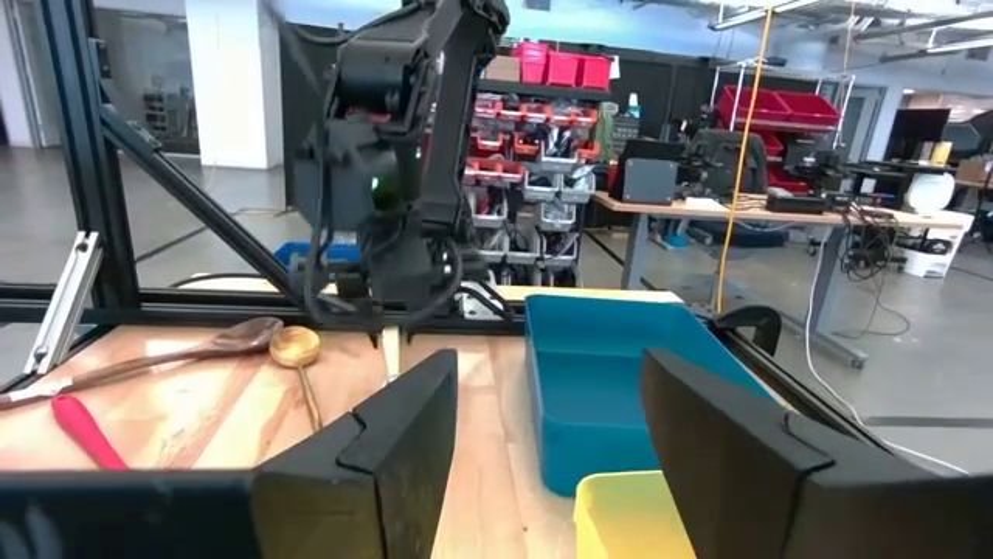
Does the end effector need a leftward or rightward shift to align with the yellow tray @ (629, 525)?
right
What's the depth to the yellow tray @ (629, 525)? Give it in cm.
29.7 centimetres
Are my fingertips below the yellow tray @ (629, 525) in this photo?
no
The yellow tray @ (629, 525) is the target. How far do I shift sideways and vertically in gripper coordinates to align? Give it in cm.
6.7 centimetres to the right, then 18.5 centimetres down
